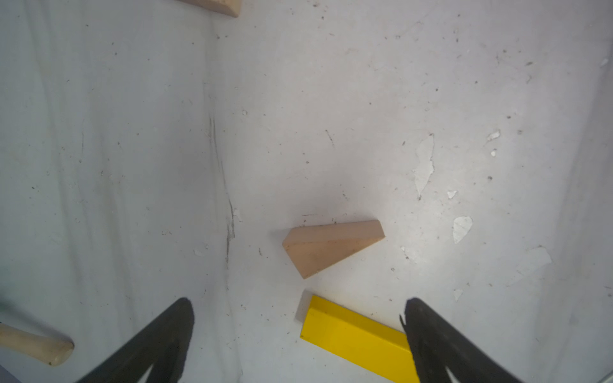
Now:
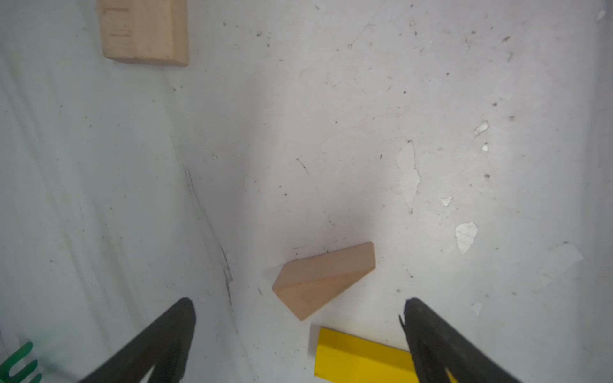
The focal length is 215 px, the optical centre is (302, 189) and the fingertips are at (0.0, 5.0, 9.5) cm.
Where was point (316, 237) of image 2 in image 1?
[327, 208]
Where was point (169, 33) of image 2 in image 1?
out of view
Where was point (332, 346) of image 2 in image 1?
[323, 311]
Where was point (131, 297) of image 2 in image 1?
[119, 240]
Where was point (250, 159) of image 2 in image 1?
[280, 121]
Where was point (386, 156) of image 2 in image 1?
[408, 144]
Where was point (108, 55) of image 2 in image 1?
out of view
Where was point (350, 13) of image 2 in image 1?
[404, 8]
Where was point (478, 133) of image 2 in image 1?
[490, 139]
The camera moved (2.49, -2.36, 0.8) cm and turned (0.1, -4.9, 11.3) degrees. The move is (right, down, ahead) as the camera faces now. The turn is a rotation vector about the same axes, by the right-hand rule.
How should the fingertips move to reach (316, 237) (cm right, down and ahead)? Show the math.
In image 1: (327, 208)
Lens distortion: small
With the camera's turn undone = (327, 208) rotated by (-0.1, 4.9, -11.3) degrees = (349, 201)
Disparity in y = 201 - 237 = -36 px
Pixels from centre = 201 - 189 = 12 px
Depth = (focal length * move down - pixels from centre * move ahead) / disparity = (215 * (-2.36) - 12 * 0.8) / (-36) = (-507.4 - 9.6) / (-36) = -517 / (-36) = 14.4 cm
Right of the camera = (x - centre x) * depth / focal length = (316 - 302) * 14.4 / 215 = 0.9 cm
Down from the camera = (y - centre y) * depth / focal length = (237 - 189) * 14.4 / 215 = 3.2 cm
From the fingertips = (right, down, depth) - fingertips = (0.9, 3.2, 14.4) - (0.0, 5.0, 9.5) = (0.9, -1.8, 4.9) cm
Would closing now pinch that exact spot? no
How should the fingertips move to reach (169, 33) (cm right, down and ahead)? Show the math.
In image 1: out of view, so can't triangulate
Depth: about 13.3 cm
Right of the camera: about -8.2 cm
Down from the camera: about -9.0 cm
From the fingertips = (right, down, depth) - fingertips = (-8.2, -9.0, 13.3) - (0.0, 5.0, 9.5) = (-8.2, -14.0, 3.8) cm
Would closing now pinch that exact spot? no
